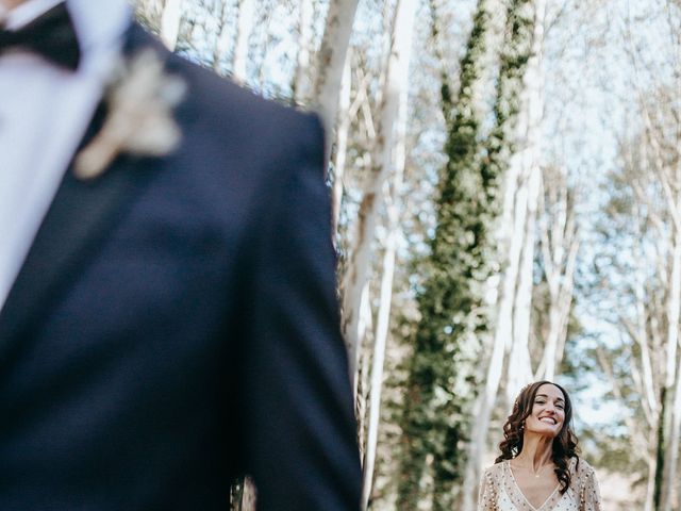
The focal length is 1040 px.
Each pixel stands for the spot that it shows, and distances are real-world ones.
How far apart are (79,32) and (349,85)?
19550mm

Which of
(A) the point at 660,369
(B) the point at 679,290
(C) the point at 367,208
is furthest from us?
(A) the point at 660,369

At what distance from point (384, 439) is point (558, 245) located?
9158 millimetres

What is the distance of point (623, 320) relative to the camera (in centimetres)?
2931

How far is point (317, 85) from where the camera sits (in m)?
8.91

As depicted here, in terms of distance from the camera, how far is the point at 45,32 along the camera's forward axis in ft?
3.01

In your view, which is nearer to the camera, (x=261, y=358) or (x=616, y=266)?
(x=261, y=358)

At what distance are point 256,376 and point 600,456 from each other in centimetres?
3573

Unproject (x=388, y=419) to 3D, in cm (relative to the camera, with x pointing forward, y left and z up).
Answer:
(1820, -85, -287)

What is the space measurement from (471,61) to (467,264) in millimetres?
3168

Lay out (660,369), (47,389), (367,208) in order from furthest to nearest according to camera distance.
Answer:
1. (660,369)
2. (367,208)
3. (47,389)

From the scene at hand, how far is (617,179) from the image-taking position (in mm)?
26109

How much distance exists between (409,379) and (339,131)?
4.99 metres

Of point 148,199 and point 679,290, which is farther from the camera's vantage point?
point 679,290

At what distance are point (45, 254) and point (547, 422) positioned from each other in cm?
636

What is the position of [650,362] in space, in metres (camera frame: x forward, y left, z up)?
(26.17, -7.78, -2.68)

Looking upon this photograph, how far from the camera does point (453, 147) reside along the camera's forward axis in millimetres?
15930

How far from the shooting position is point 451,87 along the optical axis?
1673 cm

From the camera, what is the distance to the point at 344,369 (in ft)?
3.08

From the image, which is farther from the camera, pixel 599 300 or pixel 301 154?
pixel 599 300

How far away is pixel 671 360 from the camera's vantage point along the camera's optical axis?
21.5m

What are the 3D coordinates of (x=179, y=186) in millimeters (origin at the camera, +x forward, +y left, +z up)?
(899, 139, 59)

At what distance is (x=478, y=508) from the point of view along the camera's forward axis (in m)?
7.43
